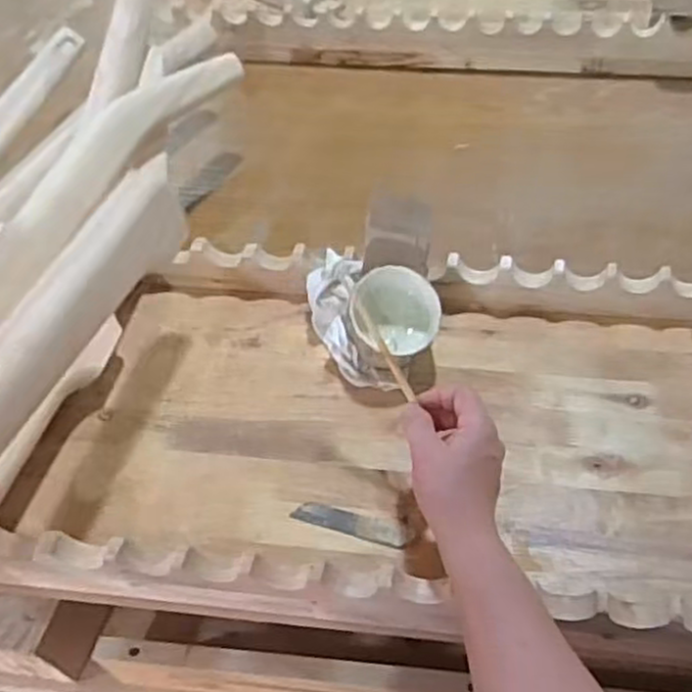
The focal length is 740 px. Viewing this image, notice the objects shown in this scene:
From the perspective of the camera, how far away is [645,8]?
1062 mm

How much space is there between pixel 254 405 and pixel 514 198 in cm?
40.5

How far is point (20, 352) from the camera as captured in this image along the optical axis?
19.93 inches

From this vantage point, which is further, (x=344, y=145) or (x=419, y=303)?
(x=344, y=145)

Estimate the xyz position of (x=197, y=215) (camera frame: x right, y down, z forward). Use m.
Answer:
(-0.165, -0.144, 0.936)

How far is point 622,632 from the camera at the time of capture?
1.541ft

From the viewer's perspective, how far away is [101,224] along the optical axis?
587 millimetres

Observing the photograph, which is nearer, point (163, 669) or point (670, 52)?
point (163, 669)

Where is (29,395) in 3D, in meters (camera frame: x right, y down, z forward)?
(-0.198, 0.037, 0.513)

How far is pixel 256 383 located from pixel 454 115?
1.614ft

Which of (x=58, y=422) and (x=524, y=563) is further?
(x=58, y=422)

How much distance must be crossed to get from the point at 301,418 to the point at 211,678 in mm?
248

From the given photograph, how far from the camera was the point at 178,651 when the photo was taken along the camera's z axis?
0.646m

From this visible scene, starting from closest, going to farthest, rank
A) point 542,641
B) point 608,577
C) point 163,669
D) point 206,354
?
point 542,641 → point 608,577 → point 163,669 → point 206,354

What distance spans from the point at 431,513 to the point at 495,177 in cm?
53.3

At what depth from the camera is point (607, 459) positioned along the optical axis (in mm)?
583

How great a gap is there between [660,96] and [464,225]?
13.87 inches

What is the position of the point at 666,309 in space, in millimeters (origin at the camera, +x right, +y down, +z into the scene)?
(298, -33, 664)

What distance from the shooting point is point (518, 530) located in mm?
557

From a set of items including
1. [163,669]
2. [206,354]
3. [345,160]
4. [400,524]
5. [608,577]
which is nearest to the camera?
[608,577]

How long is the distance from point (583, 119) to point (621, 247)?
0.862 ft

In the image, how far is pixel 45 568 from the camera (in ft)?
1.851

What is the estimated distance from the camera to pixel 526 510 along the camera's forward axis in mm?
565
